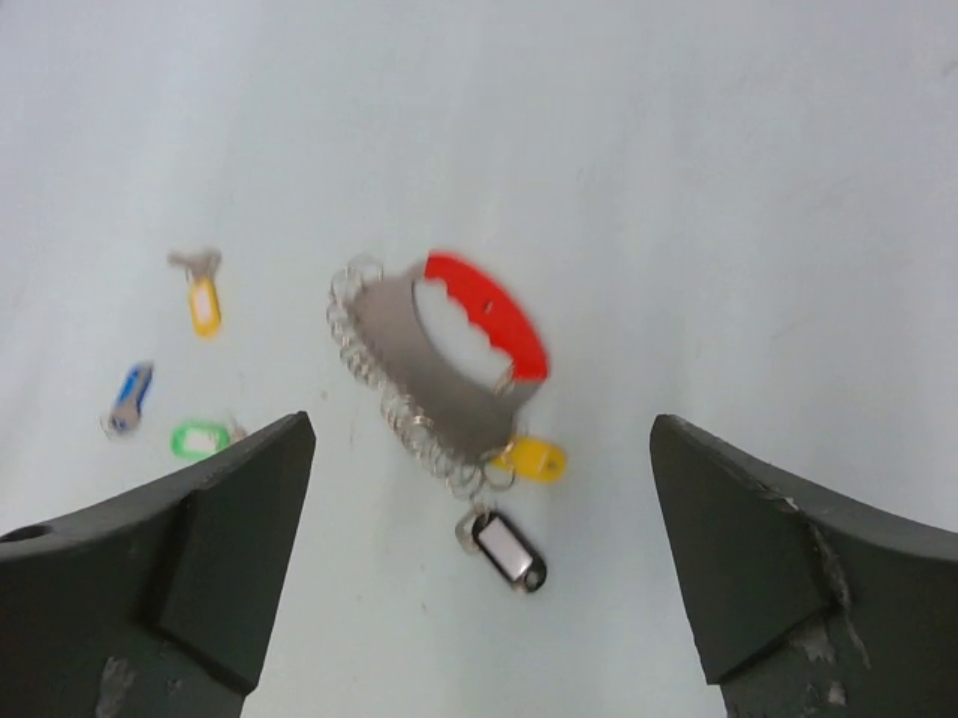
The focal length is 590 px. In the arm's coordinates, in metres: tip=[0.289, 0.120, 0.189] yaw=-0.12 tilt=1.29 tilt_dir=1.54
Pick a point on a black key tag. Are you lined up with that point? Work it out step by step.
Black key tag: at (494, 534)
Spot straight below the gripper: (592, 516)
Gap right in the picture ≈ -0.052 m
Gap up in the picture ≈ -0.007 m
Picture right, in the arm's axes = (cos(yaw), sin(yaw)) = (cos(-0.12), sin(-0.12)) = (0.993, -0.120)
Picture up, in the arm's axes = (-sin(yaw), cos(yaw)) = (0.120, 0.993)
Move = gap right · picture right + gap up · picture up = -0.052 · (0.993, -0.120) + (-0.007) · (0.120, 0.993) = (-0.052, -0.001) m
Goal = tip + move = (0.289, 0.120) + (-0.052, -0.001) = (0.237, 0.119) m
Distance to move = √((-0.052)² + (-0.001)²) = 0.052 m
Lined up (within 0.02 m)? 0.052 ≥ 0.02, so no
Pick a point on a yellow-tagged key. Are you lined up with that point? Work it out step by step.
Yellow-tagged key: at (536, 459)
Spot straight below the gripper: (592, 516)
Gap right in the picture ≈ -0.028 m
Gap up in the picture ≈ 0.031 m
Picture right, in the arm's axes = (cos(yaw), sin(yaw)) = (cos(-0.12), sin(-0.12)) = (0.993, -0.120)
Picture up, in the arm's axes = (-sin(yaw), cos(yaw)) = (0.120, 0.993)
Move = gap right · picture right + gap up · picture up = -0.028 · (0.993, -0.120) + 0.031 · (0.120, 0.993) = (-0.024, 0.034) m
Goal = tip + move = (0.289, 0.120) + (-0.024, 0.034) = (0.265, 0.154) m
Distance to move = √((-0.024)² + 0.034²) = 0.042 m
Lined up (within 0.02 m)? 0.042 ≥ 0.02, so no
